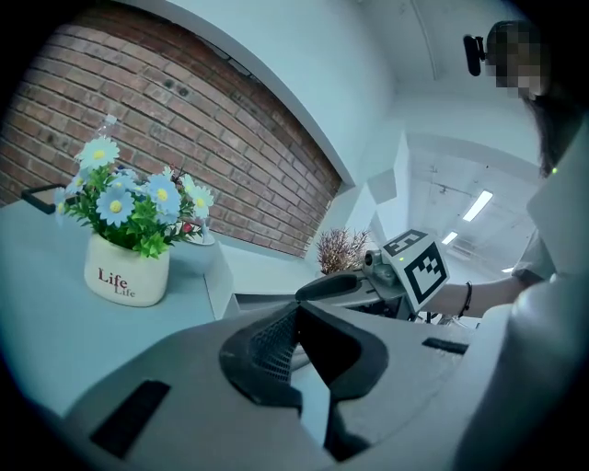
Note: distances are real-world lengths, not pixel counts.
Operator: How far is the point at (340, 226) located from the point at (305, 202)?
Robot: Approx. 30.5 centimeters.
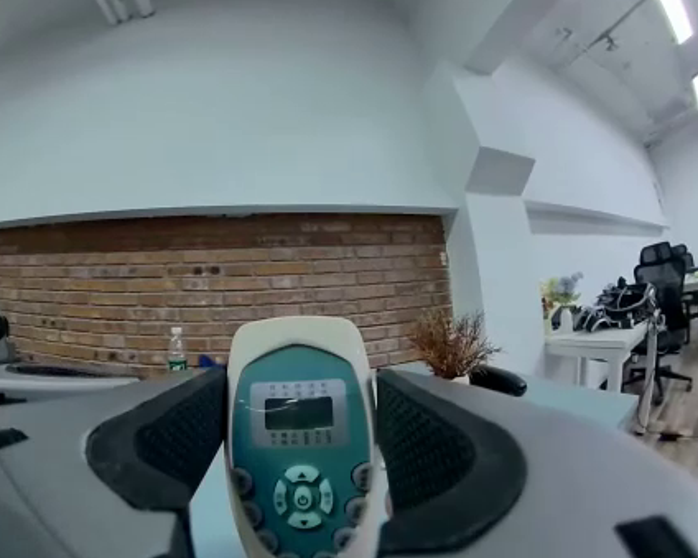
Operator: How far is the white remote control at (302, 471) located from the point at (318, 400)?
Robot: Approx. 2.6 centimeters.
